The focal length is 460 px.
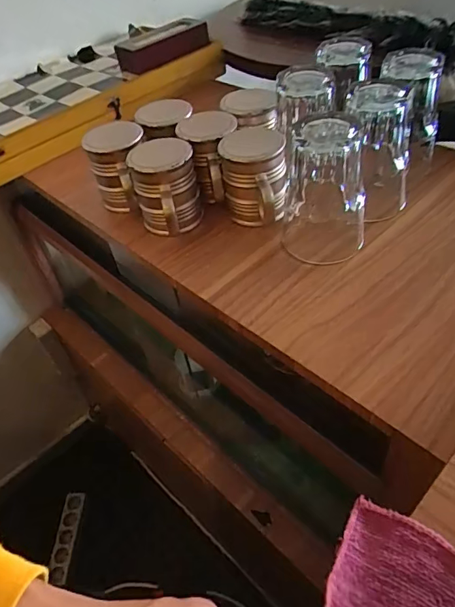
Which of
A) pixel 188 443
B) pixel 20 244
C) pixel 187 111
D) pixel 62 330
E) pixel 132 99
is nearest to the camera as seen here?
pixel 187 111

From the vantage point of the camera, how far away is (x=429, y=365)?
386 millimetres

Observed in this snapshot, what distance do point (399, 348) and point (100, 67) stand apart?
0.746m

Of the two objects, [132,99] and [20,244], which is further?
[20,244]

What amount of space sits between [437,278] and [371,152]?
0.539 ft

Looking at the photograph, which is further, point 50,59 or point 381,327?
point 50,59

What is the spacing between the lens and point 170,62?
76.2 cm

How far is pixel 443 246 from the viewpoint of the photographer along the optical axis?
475 mm

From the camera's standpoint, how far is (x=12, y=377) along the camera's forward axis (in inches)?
44.60

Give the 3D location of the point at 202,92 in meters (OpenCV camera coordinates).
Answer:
(-0.043, -0.374, 0.817)

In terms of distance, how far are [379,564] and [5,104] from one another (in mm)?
829

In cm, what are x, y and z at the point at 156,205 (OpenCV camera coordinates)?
(-8.0, -11.0, 52.0)

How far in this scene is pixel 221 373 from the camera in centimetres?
60.5

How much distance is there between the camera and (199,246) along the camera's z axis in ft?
1.760

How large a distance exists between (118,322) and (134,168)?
2.070 feet

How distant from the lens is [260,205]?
51.0cm

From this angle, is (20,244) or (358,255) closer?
(358,255)

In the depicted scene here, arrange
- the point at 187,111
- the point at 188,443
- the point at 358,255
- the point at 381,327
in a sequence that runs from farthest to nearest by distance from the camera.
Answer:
1. the point at 188,443
2. the point at 187,111
3. the point at 358,255
4. the point at 381,327

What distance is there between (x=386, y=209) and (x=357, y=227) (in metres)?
0.057

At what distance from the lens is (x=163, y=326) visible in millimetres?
667

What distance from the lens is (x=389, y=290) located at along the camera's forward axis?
44.9 centimetres

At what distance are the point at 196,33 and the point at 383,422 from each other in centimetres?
72.1

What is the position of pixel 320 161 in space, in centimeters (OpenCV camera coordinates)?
(9.5, -14.5, 47.1)
